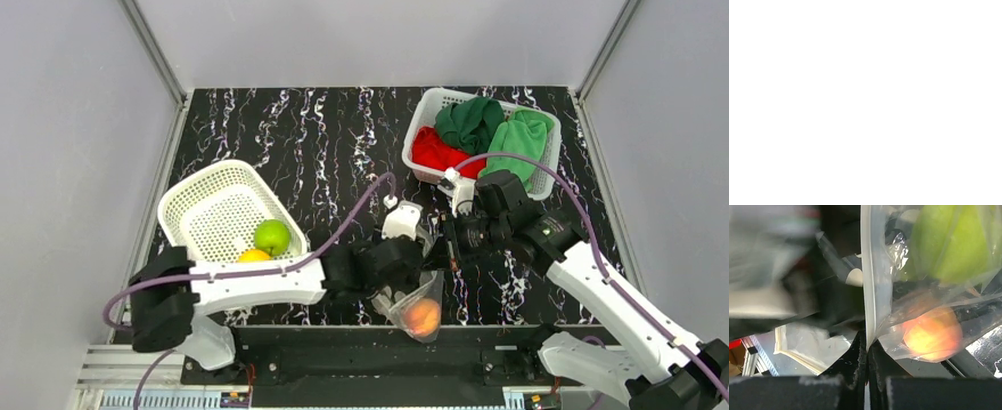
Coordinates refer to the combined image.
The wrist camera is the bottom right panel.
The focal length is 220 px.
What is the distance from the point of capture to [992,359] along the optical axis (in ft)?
0.911

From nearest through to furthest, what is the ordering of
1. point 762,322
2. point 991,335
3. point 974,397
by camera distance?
point 974,397, point 762,322, point 991,335

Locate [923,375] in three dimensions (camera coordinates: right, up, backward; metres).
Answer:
(0.093, -0.108, -0.349)

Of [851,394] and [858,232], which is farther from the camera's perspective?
[858,232]

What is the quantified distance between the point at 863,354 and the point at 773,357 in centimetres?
66.8

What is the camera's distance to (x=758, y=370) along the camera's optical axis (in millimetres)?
790

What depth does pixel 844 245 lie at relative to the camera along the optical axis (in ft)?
0.599

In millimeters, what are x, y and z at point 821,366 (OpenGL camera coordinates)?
(-104, -138, -523)

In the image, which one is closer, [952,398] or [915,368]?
[952,398]

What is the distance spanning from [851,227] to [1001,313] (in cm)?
21.1

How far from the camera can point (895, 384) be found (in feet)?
0.110

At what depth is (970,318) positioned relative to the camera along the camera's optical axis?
0.281 m

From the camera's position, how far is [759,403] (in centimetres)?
3.2

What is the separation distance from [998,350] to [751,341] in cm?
77.1

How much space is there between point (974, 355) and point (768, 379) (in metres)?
0.308

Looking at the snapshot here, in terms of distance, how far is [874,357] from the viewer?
9.7 centimetres

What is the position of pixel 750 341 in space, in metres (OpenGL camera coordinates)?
(-0.410, -0.122, -0.788)

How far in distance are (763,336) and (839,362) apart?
2.283ft

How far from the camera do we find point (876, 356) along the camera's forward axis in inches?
3.85

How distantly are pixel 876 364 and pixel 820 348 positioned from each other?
17.62 inches

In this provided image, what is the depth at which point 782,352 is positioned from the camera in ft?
2.048

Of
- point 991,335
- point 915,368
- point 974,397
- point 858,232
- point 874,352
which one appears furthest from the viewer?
point 915,368
